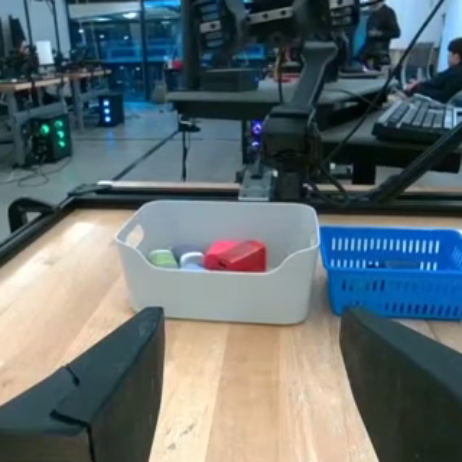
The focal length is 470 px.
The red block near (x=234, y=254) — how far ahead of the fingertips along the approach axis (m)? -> approx. 0.364 meters
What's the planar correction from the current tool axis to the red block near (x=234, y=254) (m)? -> 0.017 meters right and 0.128 meters down
